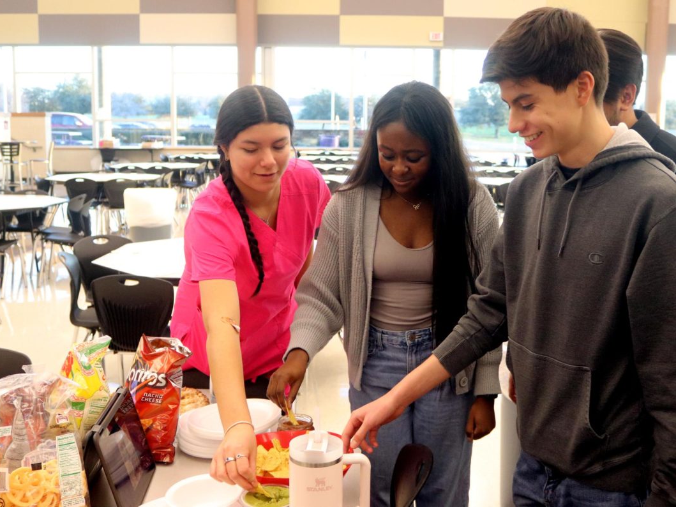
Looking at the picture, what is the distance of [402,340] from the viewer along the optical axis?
5.46 feet

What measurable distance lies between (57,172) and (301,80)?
5.55m

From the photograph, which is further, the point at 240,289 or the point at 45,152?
the point at 45,152

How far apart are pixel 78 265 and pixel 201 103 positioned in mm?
11864

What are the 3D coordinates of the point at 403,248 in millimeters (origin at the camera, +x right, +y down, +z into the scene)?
(153, -13, 1649)

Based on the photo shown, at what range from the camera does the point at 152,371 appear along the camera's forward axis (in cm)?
145

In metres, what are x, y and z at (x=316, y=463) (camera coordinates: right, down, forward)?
(-0.03, 0.30, 1.02)

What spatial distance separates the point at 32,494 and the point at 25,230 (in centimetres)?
617

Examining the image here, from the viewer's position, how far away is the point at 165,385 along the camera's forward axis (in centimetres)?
146

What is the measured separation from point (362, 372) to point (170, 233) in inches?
134

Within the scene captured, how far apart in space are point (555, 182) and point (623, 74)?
0.69 metres

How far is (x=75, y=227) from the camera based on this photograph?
22.2 feet

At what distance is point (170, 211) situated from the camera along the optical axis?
16.2 ft

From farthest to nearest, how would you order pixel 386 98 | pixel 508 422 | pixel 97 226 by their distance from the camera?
pixel 97 226 → pixel 508 422 → pixel 386 98

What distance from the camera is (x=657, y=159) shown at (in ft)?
3.63

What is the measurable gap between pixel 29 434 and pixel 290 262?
0.79 metres

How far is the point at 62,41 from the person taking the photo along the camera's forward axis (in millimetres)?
14389

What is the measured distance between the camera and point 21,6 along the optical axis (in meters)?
14.2

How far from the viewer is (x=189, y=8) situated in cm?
1415

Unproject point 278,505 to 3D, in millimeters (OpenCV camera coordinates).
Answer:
(-102, 433, 1212)

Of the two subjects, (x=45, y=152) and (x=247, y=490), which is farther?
(x=45, y=152)

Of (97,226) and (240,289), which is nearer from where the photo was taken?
(240,289)

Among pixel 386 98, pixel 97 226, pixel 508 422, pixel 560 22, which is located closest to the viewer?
pixel 560 22
